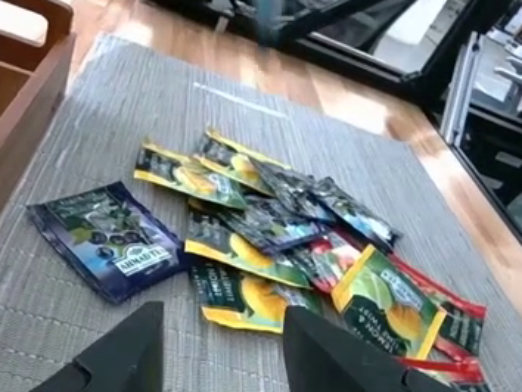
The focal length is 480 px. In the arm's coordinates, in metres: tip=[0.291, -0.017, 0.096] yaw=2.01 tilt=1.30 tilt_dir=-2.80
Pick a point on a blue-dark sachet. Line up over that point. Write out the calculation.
Blue-dark sachet: at (109, 240)
Where the gripper would land: below the image
Error right in the image: about -0.027 m
Error up in the image: about 0.137 m
Image right, in the arm's axes = (cos(yaw), sin(yaw)) = (cos(2.01), sin(2.01)) = (-0.425, 0.905)
Image up, in the arm's axes = (-sin(yaw), cos(yaw)) = (-0.905, -0.425)
Move = error right * image right + error up * image up = -0.027 * (-0.425, 0.905) + 0.137 * (-0.905, -0.425) = (-0.113, -0.083) m
Target = tip + move = (0.291, -0.017) + (-0.113, -0.083) = (0.178, -0.100) m
Length of the move = sqrt((-0.113)^2 + (-0.083)^2) = 0.140 m
Lined up to begin with (within 0.02 m)? 0.140 >= 0.02, so no
